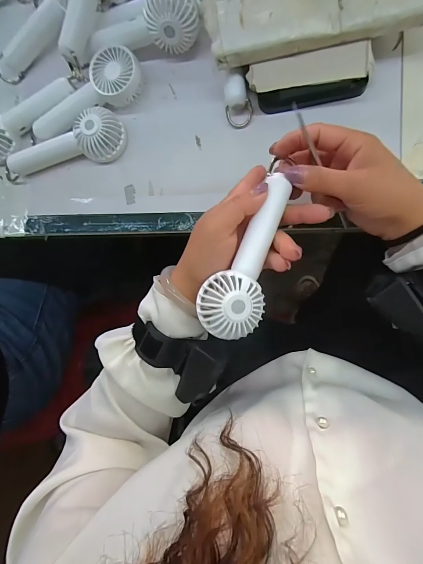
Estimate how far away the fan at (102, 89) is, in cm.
35.7
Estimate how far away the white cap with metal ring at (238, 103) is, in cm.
33.3
